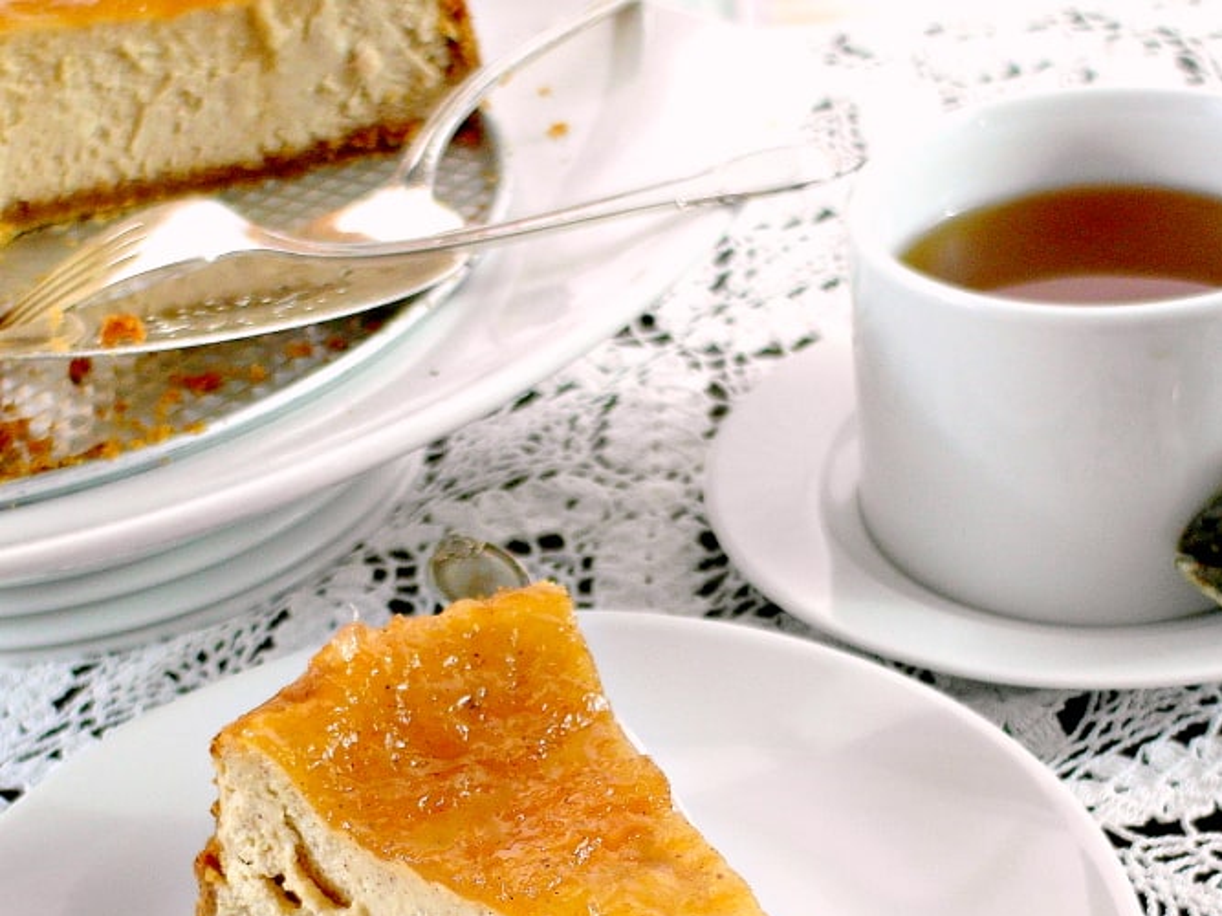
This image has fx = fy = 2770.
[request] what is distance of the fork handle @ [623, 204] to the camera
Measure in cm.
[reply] 49.3cm
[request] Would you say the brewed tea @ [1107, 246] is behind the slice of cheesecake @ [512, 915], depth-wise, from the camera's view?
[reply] Yes
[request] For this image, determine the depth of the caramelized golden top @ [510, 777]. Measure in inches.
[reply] 16.0in
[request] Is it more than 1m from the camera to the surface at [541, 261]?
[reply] No
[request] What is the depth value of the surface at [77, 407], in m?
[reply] 0.478m
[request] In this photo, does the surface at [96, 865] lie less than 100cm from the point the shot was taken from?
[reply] Yes
